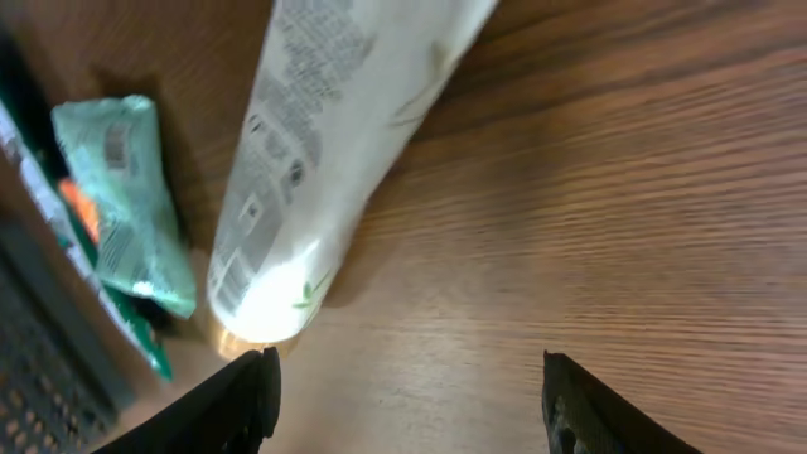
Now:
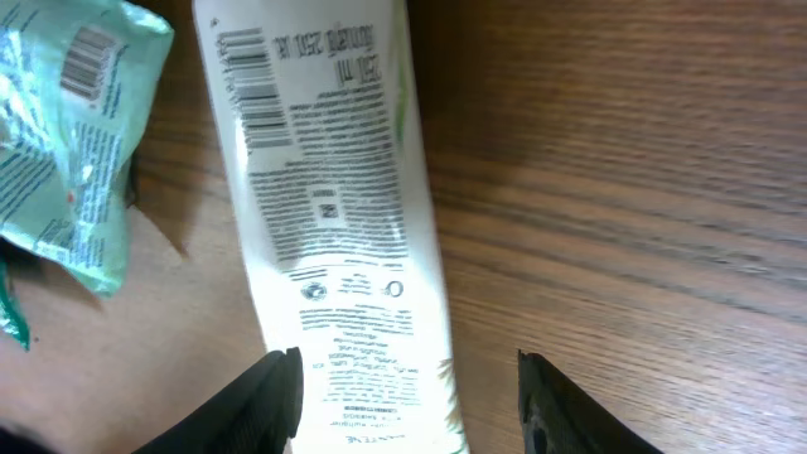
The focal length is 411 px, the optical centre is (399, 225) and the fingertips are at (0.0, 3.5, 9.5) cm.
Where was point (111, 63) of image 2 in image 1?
[127, 141]
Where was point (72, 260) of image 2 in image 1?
[154, 289]
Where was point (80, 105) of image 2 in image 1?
[120, 175]
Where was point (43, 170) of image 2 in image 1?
[128, 234]
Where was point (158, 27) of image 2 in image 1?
[144, 105]
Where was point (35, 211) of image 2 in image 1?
[127, 261]
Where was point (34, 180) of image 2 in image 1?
[124, 241]
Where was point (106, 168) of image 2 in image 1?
[145, 212]
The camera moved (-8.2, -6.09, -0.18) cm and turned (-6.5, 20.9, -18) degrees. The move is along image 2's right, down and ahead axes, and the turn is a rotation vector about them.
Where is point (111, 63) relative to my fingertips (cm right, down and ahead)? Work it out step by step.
Same point in image 1: (127, 141)
Lens distortion: small
Corrected for the turn = (127, 141) rotated by (6.5, -20.9, 18) degrees = (-121, -107)
Parallax in x = -121 − 111 = -232 px
Pixels from centre = -121 − 399 = -520 px
Depth = (focal length × move right − pixels from centre × move ahead) / parallax = (411 × (-8.2) − (-520) × (-0.18)) / (-232) = (-3370.2 − 93.6) / (-232) = -3463.8 / (-232) = 14.9 cm
Right of the camera ≈ -10.6 cm
Down from the camera ≈ -6.0 cm
From the fingertips = (right, down, depth) − fingertips = (-10.6, -6.0, 14.9) − (0.0, 3.5, 9.5) = (-10.6, -9.5, 5.4) cm
Would closing now pinch that exact spot? no
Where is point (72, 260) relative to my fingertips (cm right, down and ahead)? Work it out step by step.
Same point in image 1: (154, 289)
Lens distortion: small
Corrected for the turn = (154, 289) rotated by (6.5, -20.9, 18) degrees = (-123, 119)
Parallax in x = -123 − 72 = -195 px
Pixels from centre = -123 − 399 = -522 px
Depth = (focal length × move right − pixels from centre × move ahead) / parallax = (411 × (-8.2) − (-522) × (-0.18)) / (-195) = (-3370.2 − 93.96) / (-195) = -3464.16 / (-195) = 17.8 cm
Right of the camera ≈ -14.4 cm
Down from the camera ≈ 1.5 cm
From the fingertips = (right, down, depth) − fingertips = (-14.4, 1.5, 17.8) − (0.0, 3.5, 9.5) = (-14.4, -2.0, 8.3) cm
Would closing now pinch that exact spot? no
